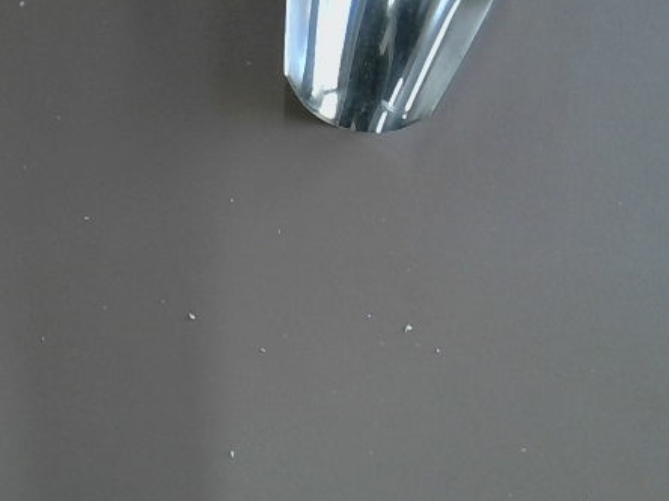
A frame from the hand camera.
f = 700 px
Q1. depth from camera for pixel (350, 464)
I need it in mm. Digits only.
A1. 335

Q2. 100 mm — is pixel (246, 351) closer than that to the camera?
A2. no

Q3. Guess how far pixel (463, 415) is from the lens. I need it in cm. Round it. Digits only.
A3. 34

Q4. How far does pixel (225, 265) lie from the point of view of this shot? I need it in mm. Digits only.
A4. 328

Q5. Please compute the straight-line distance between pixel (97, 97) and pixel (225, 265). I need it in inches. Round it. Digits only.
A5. 4

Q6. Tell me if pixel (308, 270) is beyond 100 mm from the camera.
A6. yes

